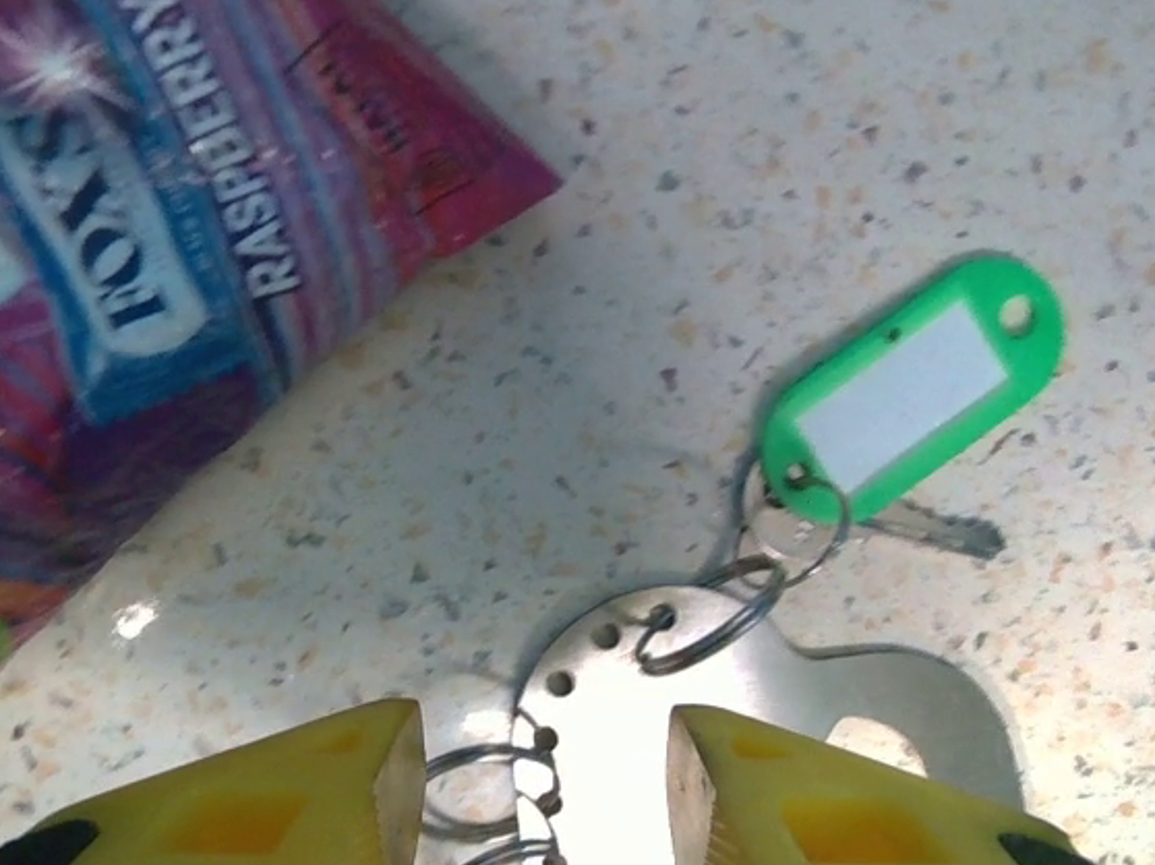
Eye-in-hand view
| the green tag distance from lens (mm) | 116 |
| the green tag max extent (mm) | 50 |
